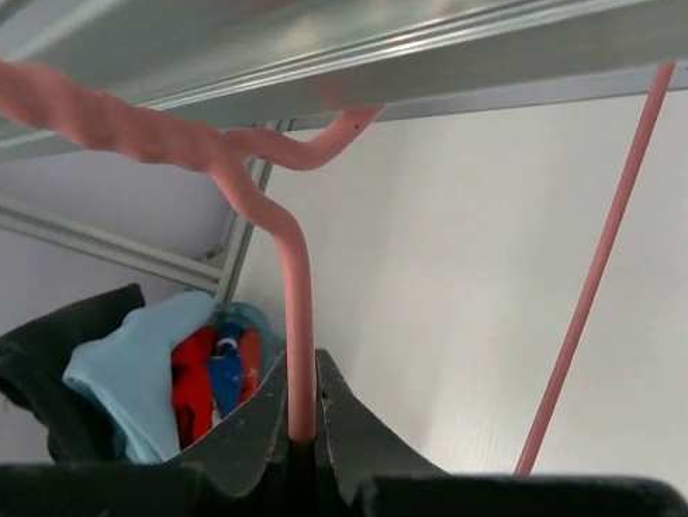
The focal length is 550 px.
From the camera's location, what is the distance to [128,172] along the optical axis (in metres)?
0.788

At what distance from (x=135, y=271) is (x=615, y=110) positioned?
63.8 centimetres

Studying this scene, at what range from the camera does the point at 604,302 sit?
1.632 ft

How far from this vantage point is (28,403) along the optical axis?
475 millimetres

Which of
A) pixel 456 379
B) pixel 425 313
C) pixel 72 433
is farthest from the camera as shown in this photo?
pixel 425 313

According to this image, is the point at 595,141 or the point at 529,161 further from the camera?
the point at 529,161

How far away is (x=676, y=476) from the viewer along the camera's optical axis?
0.423 metres

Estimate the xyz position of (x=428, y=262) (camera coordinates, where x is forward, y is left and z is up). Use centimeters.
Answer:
(63.3, -9.5, -0.5)

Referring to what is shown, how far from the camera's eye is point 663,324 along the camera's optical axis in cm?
46.2

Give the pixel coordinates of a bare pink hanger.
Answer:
(296, 304)

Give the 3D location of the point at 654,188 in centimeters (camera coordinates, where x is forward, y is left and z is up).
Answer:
(50.1, -27.5, 6.2)

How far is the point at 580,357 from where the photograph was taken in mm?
496

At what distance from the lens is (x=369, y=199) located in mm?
725

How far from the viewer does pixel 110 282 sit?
2.526 ft

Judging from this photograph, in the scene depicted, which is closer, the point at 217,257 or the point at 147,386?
the point at 147,386

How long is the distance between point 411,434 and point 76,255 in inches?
19.59

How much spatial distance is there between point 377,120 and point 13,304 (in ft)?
1.755

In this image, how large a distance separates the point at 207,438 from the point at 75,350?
475 millimetres
